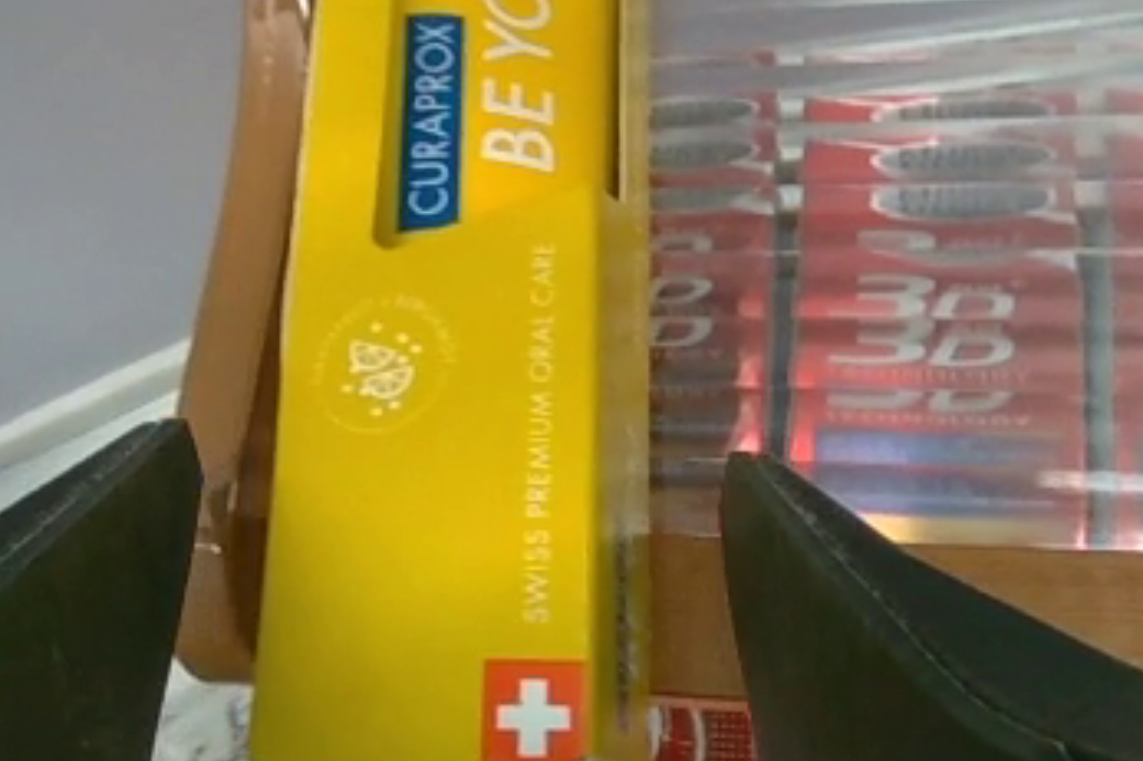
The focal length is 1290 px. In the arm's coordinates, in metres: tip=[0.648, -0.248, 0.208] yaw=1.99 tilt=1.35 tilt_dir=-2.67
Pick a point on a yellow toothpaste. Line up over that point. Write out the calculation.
Yellow toothpaste: at (456, 588)
Where the gripper would land: (441, 484)
Offset right in the image ≈ 0.003 m
Offset up in the image ≈ -0.013 m
Image right, in the arm's axes = (cos(yaw), sin(yaw)) = (cos(1.99), sin(1.99)) = (-0.407, 0.913)
Image up, in the arm's axes = (-sin(yaw), cos(yaw)) = (-0.913, -0.407)
Move = offset right × image right + offset up × image up = 0.003 × (-0.407, 0.913) + (-0.013) × (-0.913, -0.407) = (0.011, 0.008) m
New position = tip + move = (0.648, -0.248) + (0.011, 0.008) = (0.659, -0.240) m
Length of the move = √(0.011² + 0.008²) = 0.014 m
Lined up already (within 0.02 m)? 0.014 < 0.02, so yes
